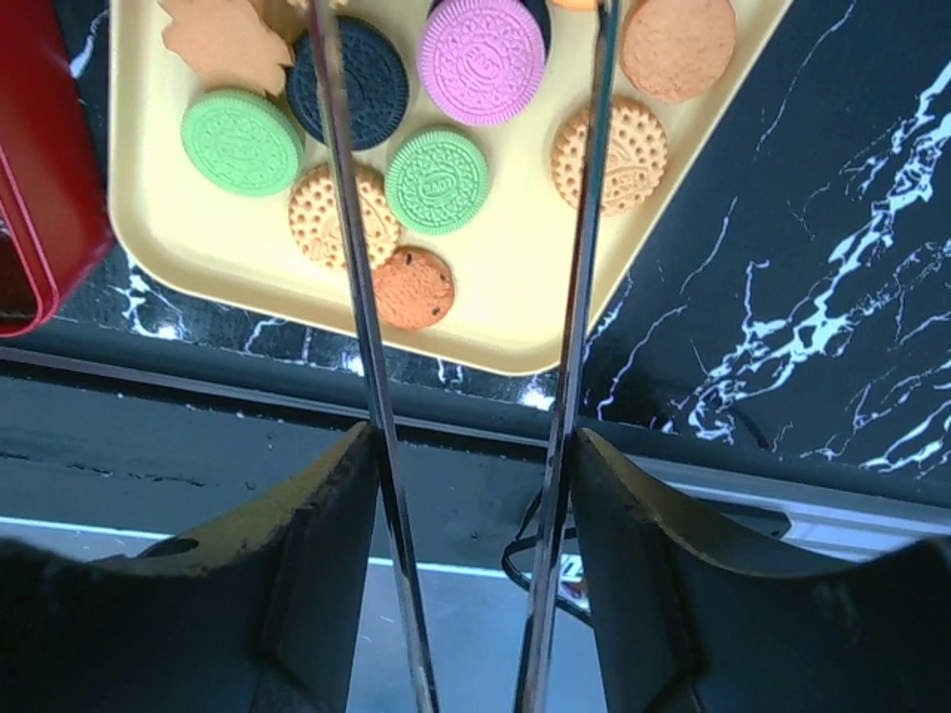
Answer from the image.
Which object has the smaller distance to the gripper's fingertips, the pink cookie at pixel x=483, y=45 or the orange flower-shaped cookie at pixel x=223, y=37?
The pink cookie
Say right or left: where are the gripper jaws relative to the yellow tray at pixel x=216, y=245 in the photo?
Right
Tell me whether the yellow tray at pixel x=216, y=245 needs to go down or up in the image to reach the pink cookie at pixel x=483, y=45.
Up
